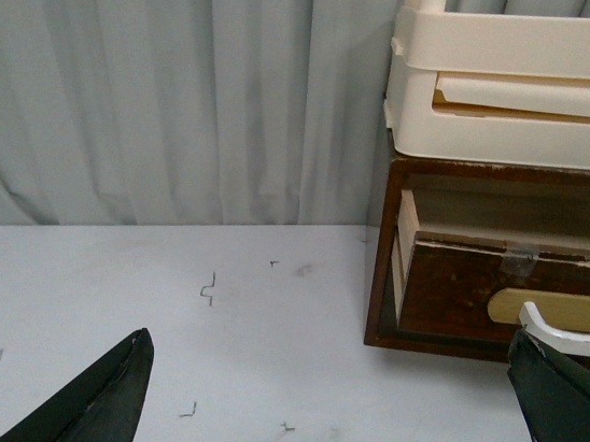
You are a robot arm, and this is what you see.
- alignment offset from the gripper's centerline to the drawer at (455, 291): 4 inches to the right, 4 inches down.
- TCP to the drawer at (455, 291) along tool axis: 6 inches.
